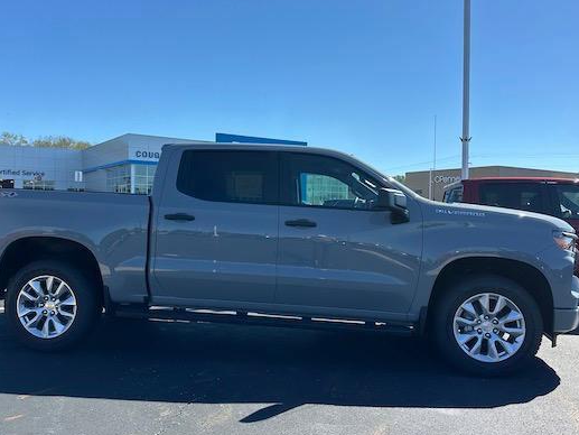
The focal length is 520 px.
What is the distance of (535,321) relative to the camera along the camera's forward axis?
469 centimetres

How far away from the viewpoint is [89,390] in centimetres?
407

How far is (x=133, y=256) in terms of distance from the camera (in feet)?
15.9

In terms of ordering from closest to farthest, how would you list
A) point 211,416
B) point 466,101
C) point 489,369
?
point 211,416
point 489,369
point 466,101

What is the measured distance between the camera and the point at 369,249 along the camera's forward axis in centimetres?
469

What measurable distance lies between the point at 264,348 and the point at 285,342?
12.2 inches

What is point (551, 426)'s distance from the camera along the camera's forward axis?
3.74 meters

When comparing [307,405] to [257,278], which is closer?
[307,405]

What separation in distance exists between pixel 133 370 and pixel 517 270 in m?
3.61

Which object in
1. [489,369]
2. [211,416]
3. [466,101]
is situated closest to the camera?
[211,416]

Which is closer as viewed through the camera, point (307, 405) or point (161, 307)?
point (307, 405)

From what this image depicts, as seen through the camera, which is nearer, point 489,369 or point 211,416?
point 211,416

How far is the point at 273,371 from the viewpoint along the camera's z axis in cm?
465

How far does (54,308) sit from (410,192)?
3.57 metres

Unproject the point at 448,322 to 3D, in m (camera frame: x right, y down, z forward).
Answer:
(1.42, 0.94, 4.72)

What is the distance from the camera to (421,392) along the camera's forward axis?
427 centimetres

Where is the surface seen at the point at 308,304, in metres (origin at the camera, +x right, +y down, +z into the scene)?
(0.17, 0.80, 4.77)

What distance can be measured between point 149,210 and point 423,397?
2900mm

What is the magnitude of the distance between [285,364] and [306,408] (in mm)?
995

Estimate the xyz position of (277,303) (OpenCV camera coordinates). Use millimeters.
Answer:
(-116, 790, 4792)

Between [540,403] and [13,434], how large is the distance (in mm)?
3854

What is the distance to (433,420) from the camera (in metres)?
3.75

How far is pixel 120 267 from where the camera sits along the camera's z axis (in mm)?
4857
